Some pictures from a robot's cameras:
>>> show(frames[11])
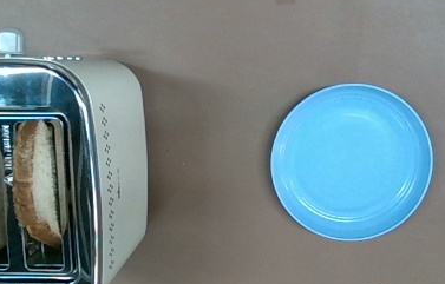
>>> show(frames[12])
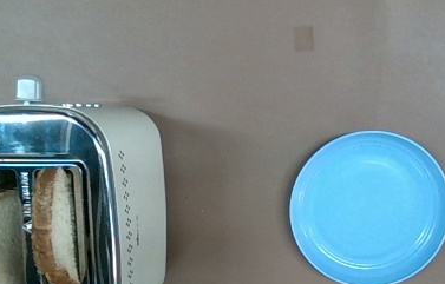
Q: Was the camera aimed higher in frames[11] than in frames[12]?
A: no
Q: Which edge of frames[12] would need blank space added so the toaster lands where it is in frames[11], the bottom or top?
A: bottom
